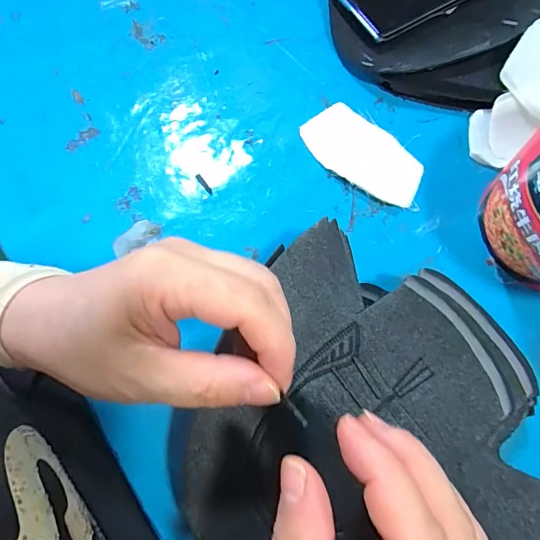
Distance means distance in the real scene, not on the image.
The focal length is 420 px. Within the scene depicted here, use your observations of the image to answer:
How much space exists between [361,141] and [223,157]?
0.11 meters

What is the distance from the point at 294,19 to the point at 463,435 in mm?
343

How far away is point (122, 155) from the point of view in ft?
1.05

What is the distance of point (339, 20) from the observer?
1.129 feet

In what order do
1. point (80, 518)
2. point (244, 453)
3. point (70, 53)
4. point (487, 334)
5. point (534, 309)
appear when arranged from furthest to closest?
point (70, 53) > point (534, 309) > point (487, 334) > point (244, 453) > point (80, 518)

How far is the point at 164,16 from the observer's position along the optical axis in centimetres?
35.2

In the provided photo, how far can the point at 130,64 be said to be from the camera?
34.1cm

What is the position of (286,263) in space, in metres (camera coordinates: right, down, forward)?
(0.010, -0.005, 0.249)

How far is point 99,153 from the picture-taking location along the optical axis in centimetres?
32.1

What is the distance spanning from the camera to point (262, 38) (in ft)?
1.15

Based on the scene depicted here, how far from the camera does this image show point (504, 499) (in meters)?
0.23

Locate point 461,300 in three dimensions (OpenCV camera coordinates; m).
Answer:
(0.117, 0.018, 0.260)

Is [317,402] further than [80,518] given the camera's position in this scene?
Yes

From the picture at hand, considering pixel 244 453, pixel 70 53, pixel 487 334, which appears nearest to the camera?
pixel 244 453

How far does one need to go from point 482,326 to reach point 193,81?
28.3cm

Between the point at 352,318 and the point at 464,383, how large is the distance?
7.1cm

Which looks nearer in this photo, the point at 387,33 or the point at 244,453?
the point at 244,453

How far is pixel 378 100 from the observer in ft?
1.11

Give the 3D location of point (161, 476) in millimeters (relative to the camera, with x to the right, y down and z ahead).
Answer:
(-68, 128, 271)

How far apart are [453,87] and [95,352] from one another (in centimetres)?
32.0

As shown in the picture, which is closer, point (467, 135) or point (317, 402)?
point (317, 402)

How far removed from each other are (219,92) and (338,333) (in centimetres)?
22.0

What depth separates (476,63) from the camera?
0.32m
